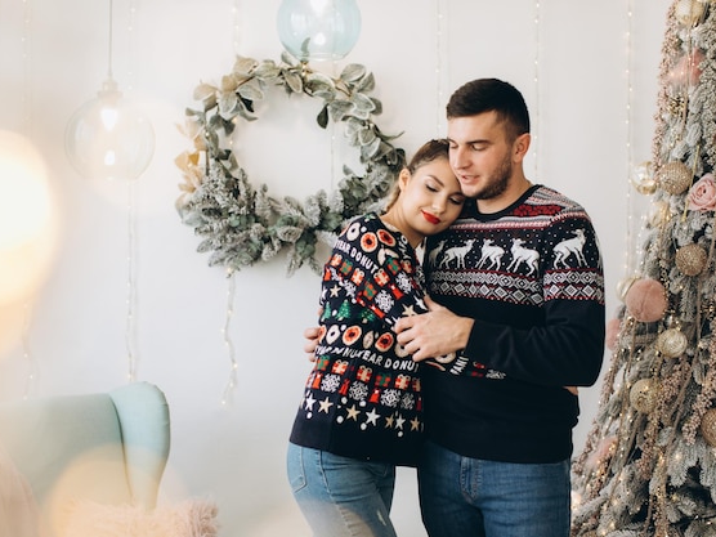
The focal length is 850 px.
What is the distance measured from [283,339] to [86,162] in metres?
0.88

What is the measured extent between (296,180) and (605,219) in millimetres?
1033

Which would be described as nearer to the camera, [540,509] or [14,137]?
[540,509]

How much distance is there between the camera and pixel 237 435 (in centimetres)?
290

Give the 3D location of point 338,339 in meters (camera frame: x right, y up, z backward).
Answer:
(-0.04, -0.14, -1.63)

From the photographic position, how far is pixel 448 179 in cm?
172

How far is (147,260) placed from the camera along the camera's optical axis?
292 centimetres

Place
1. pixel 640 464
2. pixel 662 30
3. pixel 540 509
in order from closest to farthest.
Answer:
1. pixel 540 509
2. pixel 640 464
3. pixel 662 30

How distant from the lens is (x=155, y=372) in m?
2.92

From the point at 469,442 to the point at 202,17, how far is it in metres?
1.88

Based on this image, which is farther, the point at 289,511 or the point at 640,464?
the point at 289,511

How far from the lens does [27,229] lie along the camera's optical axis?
2880 millimetres

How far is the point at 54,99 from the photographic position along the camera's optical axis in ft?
9.55

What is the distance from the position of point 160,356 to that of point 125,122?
0.86 meters

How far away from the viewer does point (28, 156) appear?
9.53 feet

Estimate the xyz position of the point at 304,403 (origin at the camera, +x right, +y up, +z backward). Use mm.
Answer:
(-104, -263, -1649)

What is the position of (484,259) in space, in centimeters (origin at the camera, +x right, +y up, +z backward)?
(25, 2, -169)

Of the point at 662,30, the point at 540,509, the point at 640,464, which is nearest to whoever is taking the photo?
the point at 540,509

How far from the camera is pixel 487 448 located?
5.38ft

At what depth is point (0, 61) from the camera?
2902 mm

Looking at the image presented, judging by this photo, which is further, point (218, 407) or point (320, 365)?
point (218, 407)

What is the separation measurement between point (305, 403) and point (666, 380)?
1.05 m

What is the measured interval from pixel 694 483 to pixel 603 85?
1293 mm
